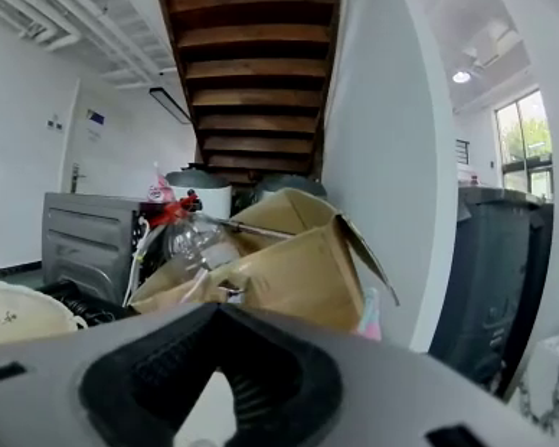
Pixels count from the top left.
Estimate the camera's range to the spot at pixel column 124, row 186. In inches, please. about 98.5 inches
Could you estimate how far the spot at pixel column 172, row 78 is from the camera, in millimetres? about 2277 millimetres
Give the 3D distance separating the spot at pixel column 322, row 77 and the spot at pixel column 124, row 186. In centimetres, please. about 279.1 centimetres
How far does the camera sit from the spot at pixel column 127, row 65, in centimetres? about 162.9 centimetres
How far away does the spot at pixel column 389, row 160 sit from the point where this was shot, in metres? about 1.015 metres
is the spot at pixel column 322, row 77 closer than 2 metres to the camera yes
